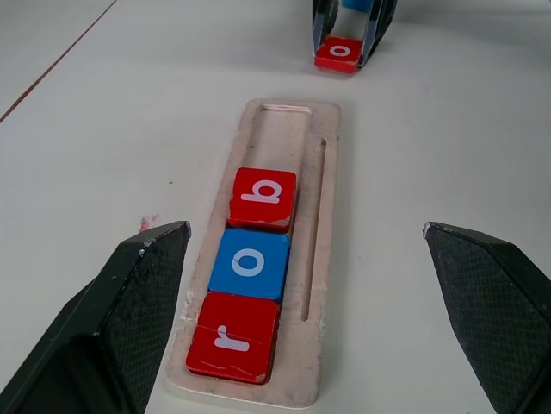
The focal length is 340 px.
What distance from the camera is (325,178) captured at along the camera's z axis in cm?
17.8

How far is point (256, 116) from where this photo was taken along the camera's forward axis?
208 mm

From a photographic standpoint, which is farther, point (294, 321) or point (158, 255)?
point (294, 321)

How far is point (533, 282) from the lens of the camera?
65 millimetres

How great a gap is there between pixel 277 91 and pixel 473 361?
0.609ft

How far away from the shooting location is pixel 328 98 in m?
0.216

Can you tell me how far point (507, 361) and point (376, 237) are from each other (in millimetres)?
95

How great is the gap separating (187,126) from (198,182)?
4.4cm

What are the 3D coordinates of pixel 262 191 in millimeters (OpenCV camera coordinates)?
(-7, -8, 171)

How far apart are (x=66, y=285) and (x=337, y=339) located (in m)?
0.119

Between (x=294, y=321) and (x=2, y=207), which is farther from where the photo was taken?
(x=2, y=207)

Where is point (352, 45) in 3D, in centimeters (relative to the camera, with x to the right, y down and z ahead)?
(5.5, -11.8, 24.3)

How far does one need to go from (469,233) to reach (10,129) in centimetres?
25.1

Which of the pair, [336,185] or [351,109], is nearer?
[336,185]

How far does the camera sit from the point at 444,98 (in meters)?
0.215

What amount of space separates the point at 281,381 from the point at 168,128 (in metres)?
0.151

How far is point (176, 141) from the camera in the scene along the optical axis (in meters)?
0.196

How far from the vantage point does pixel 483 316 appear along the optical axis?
0.075 metres

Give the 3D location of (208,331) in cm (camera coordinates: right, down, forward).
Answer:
(-2.7, 4.9, 13.4)

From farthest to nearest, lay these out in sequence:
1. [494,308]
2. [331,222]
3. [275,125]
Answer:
[275,125], [331,222], [494,308]

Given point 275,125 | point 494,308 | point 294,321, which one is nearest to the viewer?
point 494,308

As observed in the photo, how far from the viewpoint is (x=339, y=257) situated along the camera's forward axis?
15.6cm

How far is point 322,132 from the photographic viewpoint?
19.8 cm
